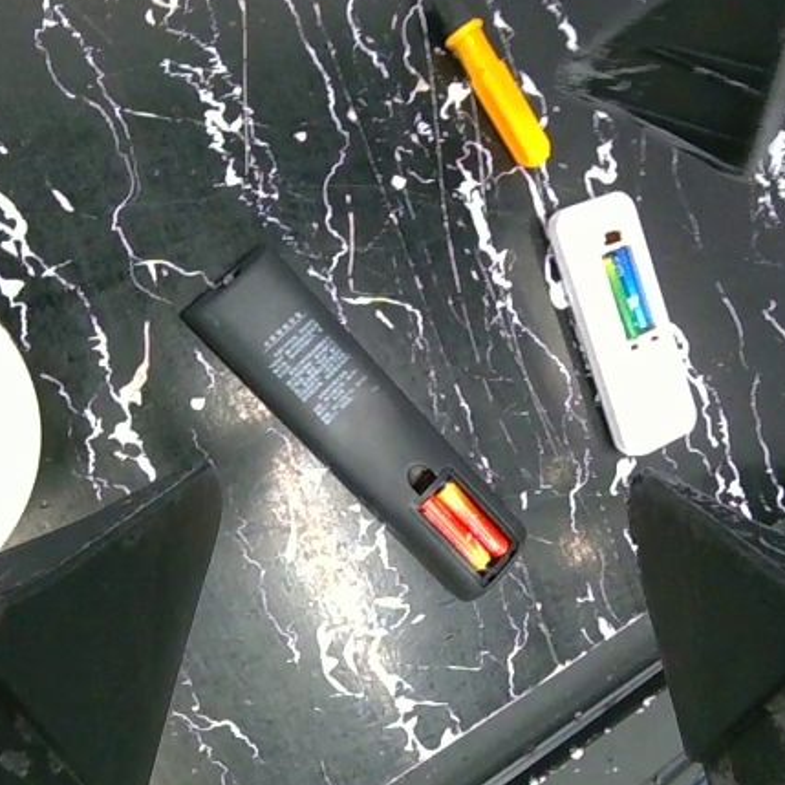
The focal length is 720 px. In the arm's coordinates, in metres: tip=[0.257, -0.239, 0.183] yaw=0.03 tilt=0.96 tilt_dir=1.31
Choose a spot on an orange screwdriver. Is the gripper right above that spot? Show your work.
Orange screwdriver: at (493, 83)
Where the gripper would land: (266, 443)
Gap right in the image ≈ 0.098 m
Gap up in the image ≈ 0.171 m
Image right, in the arm's axes = (cos(yaw), sin(yaw)) = (cos(0.03), sin(0.03)) = (1.000, 0.030)
Image up, in the arm's axes = (-sin(yaw), cos(yaw)) = (-0.030, 1.000)
Move = gap right × image right + gap up × image up = 0.098 × (1.000, 0.030) + 0.171 × (-0.030, 1.000) = (0.093, 0.174) m
New position = tip + move = (0.257, -0.239) + (0.093, 0.174) = (0.350, -0.065) m
Length of the move = √(0.093² + 0.174²) = 0.197 m
Lined up (within 0.02 m)? 0.197 ≥ 0.02, so no
